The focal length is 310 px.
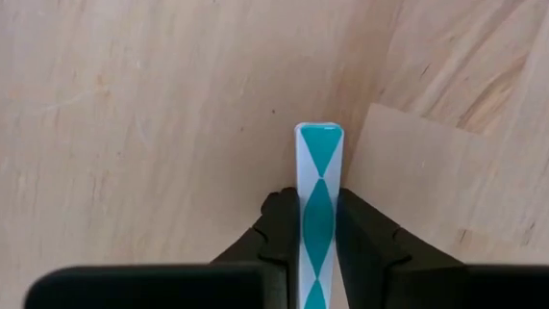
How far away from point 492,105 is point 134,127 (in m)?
0.12

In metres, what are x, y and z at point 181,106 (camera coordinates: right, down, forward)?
(-0.029, -0.015, 0.098)

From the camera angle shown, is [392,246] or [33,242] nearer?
[392,246]

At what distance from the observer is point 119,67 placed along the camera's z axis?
0.316 feet

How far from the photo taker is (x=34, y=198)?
0.10m

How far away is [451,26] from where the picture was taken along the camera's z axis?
0.304ft

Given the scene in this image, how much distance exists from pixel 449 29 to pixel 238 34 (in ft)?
0.21

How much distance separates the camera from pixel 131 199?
105mm

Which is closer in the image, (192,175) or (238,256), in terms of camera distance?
(238,256)

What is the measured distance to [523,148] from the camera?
10.0 cm

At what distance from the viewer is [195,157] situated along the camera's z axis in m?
0.10

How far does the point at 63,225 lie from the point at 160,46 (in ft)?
0.22

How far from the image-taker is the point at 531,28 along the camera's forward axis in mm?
93

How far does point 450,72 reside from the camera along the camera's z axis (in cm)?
9.6

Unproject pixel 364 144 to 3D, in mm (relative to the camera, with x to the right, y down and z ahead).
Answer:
(30, -3, 100)

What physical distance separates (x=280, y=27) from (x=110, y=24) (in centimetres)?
5.1

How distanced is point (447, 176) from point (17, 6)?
14.3cm

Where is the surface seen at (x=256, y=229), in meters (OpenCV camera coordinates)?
(-0.004, 0.018, 0.074)

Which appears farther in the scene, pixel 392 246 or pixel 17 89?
pixel 17 89

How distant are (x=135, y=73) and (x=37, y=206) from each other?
2.19 inches

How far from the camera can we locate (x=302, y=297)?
10.3 centimetres
